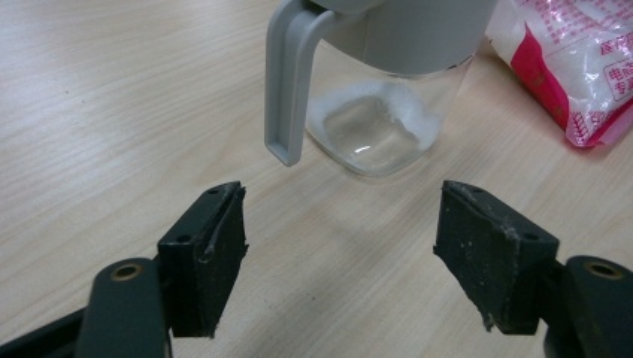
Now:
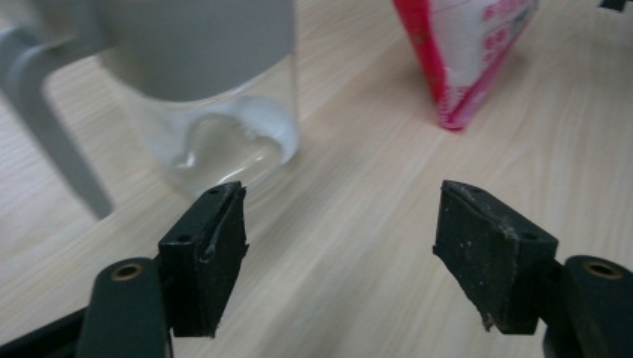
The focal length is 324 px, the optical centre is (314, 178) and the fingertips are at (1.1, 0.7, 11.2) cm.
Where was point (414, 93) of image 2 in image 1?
[533, 106]
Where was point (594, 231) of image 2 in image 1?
out of view
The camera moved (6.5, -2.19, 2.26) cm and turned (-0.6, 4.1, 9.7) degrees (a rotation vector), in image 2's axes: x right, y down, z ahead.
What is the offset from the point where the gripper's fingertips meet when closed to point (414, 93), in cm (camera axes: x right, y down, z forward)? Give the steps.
In image 1: (533, 106)
Lens distortion: small
Without the rotation = (533, 106) rotated by (0.6, -4.1, -9.7) degrees = (487, 73)
Parallax in x = 487 - 414 = 73 px
Pixels from centre = 487 - 314 = 173 px
Depth = (focal length × move right - pixels from centre × move ahead) / parallax = (324 × 6.5 - 173 × 2.26) / 73 = (2106 - 390.98) / 73 = 1715.02 / 73 = 23.5 cm
Right of the camera = (x - centre x) × depth / focal length = (414 - 314) × 23.5 / 324 = 7.3 cm
Down from the camera = (y - centre y) × depth / focal length = (93 - 178) × 23.5 / 324 = -6.2 cm
Offset = (right, down, depth) - fingertips = (7.3, -6.2, 23.5) - (1.1, 0.7, 11.2) = (6.2, -6.9, 12.3) cm
Would the fingertips close on that exact spot? no
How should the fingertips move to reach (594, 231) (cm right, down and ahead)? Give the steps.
In image 1: out of view, so can't triangulate
Estimated depth ≈ 16.0 cm
Right of the camera ≈ 14.0 cm
Down from the camera ≈ 2.7 cm
Offset = (right, down, depth) - fingertips = (14.0, 2.7, 16.0) - (1.1, 0.7, 11.2) = (12.9, 2.0, 4.8) cm
Would the fingertips close on that exact spot? no
